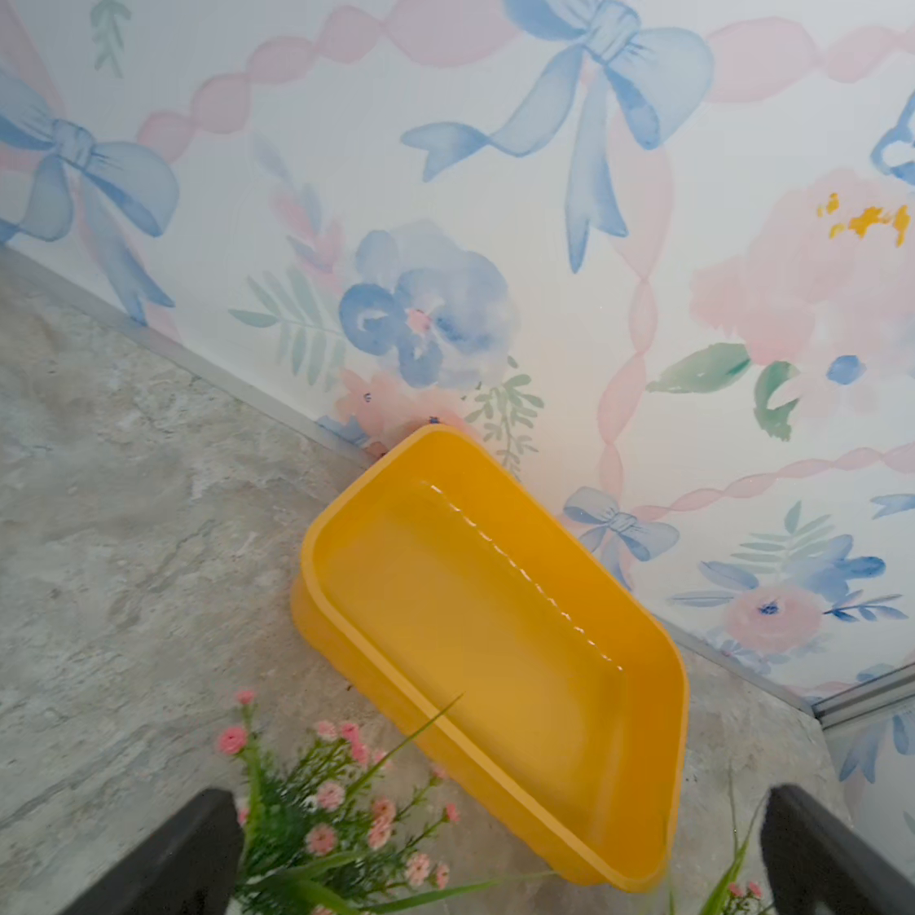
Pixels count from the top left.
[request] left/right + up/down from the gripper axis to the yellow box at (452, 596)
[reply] The sideways and vertical offset from the gripper's axis to the yellow box at (452, 596) is 4.7 centimetres to the left and 21.7 centimetres down.
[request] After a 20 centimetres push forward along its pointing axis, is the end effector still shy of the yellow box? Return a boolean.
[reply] True
